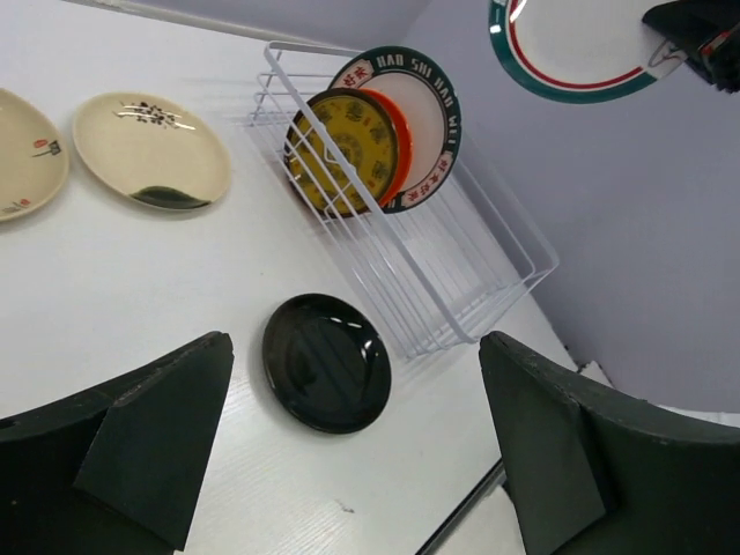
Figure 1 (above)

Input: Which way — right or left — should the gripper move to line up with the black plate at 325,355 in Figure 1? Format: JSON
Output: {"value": "left"}
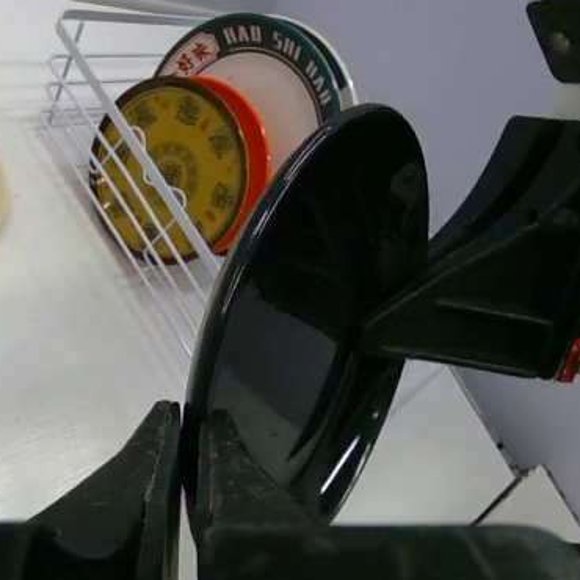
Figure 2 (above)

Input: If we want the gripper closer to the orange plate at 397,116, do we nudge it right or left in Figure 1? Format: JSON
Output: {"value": "right"}
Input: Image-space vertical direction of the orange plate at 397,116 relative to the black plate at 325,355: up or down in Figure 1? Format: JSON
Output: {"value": "up"}
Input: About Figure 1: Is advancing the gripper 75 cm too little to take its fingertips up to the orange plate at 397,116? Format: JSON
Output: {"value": false}
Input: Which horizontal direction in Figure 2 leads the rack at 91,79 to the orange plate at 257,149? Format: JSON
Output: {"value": "right"}
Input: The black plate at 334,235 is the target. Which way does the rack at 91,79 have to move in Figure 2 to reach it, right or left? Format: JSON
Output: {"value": "right"}
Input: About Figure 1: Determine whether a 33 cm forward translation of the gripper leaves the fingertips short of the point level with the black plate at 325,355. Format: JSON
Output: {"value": false}
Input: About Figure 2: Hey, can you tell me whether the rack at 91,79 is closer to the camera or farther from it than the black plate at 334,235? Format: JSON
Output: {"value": "farther"}
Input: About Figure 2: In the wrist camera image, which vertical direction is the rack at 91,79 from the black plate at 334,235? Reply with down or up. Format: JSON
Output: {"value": "up"}
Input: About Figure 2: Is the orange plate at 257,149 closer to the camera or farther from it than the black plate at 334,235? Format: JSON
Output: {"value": "farther"}
